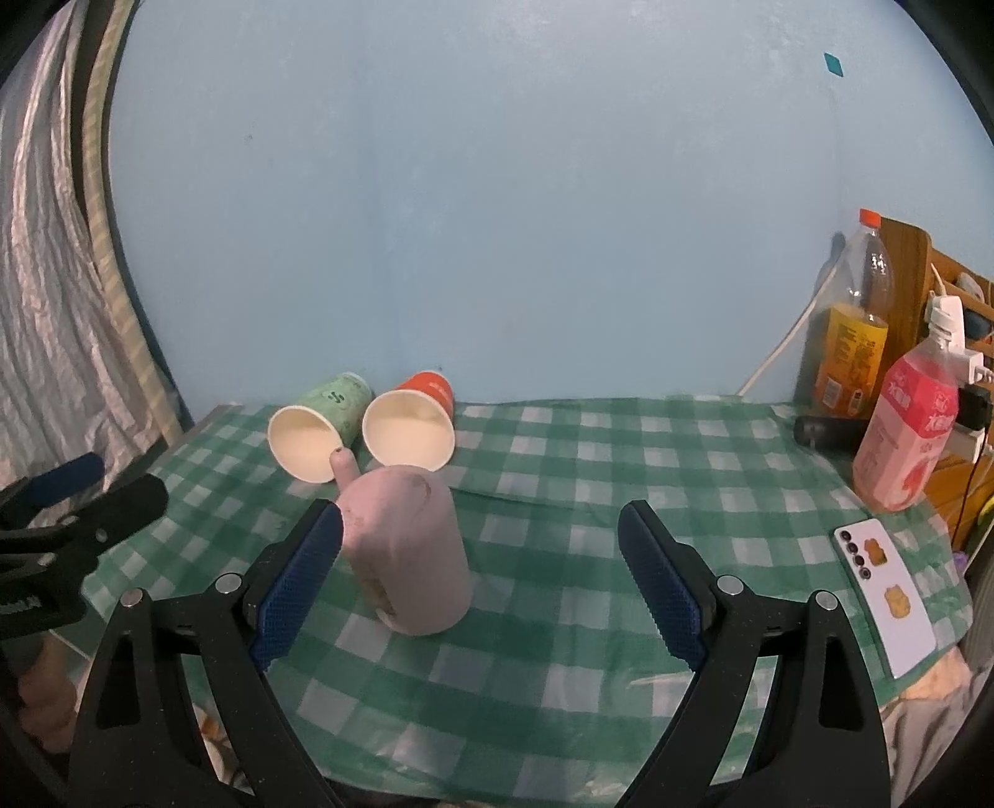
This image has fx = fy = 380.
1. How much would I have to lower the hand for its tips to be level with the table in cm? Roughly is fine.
About 14 cm.
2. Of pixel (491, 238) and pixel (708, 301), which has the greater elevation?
Pixel (491, 238).
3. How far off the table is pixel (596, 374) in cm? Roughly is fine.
About 3 cm.
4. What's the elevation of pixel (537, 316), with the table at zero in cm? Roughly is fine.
About 11 cm.
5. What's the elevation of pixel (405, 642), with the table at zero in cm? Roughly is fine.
About 0 cm.
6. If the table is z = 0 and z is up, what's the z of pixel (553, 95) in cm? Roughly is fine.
About 35 cm.
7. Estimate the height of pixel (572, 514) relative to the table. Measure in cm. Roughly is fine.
About 0 cm.
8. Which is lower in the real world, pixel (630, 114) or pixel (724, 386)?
Pixel (724, 386).
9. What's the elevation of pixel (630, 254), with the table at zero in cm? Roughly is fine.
About 18 cm.
